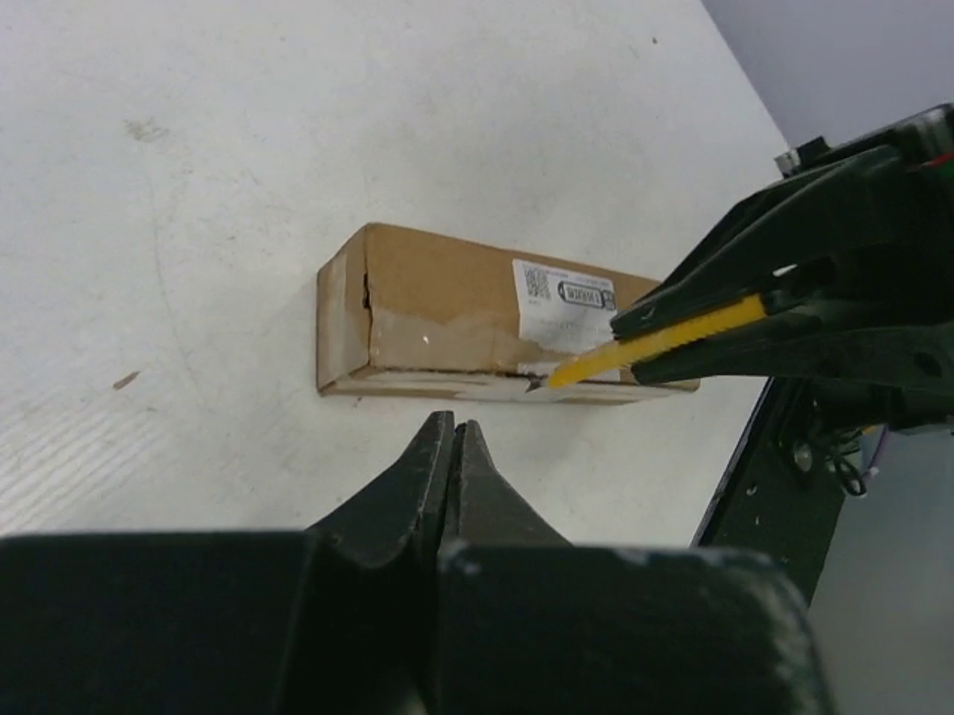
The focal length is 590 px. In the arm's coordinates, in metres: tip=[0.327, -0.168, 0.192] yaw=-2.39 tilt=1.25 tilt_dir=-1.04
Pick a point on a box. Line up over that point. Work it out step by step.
Box: at (425, 313)
Where the gripper would land: (273, 484)
Offset right in the image ≈ 0.043 m
Offset up in the image ≈ 0.077 m
Image right, in the arm's axes = (cos(yaw), sin(yaw)) = (cos(-2.39), sin(-2.39)) = (-0.731, -0.683)
Image up, in the arm's axes = (-sin(yaw), cos(yaw)) = (0.683, -0.731)
Move = offset right * image right + offset up * image up = 0.043 * (-0.731, -0.683) + 0.077 * (0.683, -0.731) = (0.021, -0.086) m
New position = tip + move = (0.327, -0.168) + (0.021, -0.086) = (0.348, -0.254) m
Distance to move = sqrt(0.021^2 + (-0.086)^2) = 0.089 m
Lined up before moving (within 0.02 m)? 0.089 >= 0.02, so no
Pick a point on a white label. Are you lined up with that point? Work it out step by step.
White label: at (564, 306)
Where the gripper would land: (273, 484)
Offset right in the image ≈ 0.128 m
Offset up in the image ≈ 0.098 m
Image right, in the arm's axes = (cos(yaw), sin(yaw)) = (cos(-2.39), sin(-2.39)) = (-0.731, -0.683)
Image up, in the arm's axes = (-sin(yaw), cos(yaw)) = (0.683, -0.731)
Move = offset right * image right + offset up * image up = 0.128 * (-0.731, -0.683) + 0.098 * (0.683, -0.731) = (-0.027, -0.159) m
New position = tip + move = (0.327, -0.168) + (-0.027, -0.159) = (0.300, -0.327) m
Distance to move = sqrt((-0.027)^2 + (-0.159)^2) = 0.161 m
Lined up (within 0.02 m)? 0.161 >= 0.02, so no
